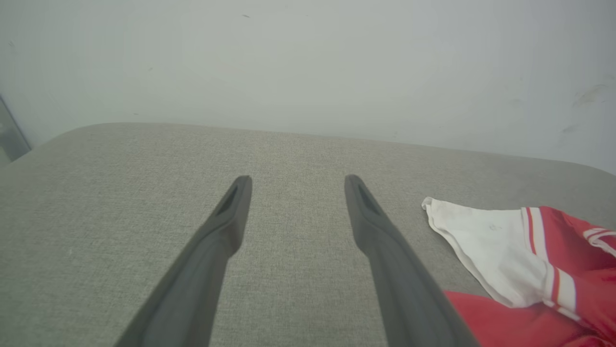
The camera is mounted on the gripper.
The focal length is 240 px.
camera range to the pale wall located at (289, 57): 487 millimetres.
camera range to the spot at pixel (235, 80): 510 millimetres.
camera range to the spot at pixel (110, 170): 277 millimetres.
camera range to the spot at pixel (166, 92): 521 millimetres.
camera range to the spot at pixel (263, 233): 222 millimetres.
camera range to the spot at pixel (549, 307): 161 millimetres.
